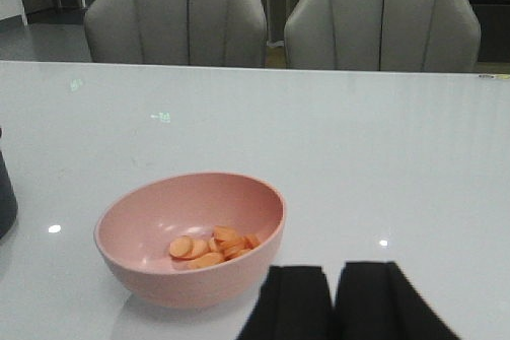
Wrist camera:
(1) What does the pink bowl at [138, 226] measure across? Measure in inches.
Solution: Around 4.9 inches
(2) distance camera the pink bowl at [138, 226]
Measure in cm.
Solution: Around 39.4 centimetres
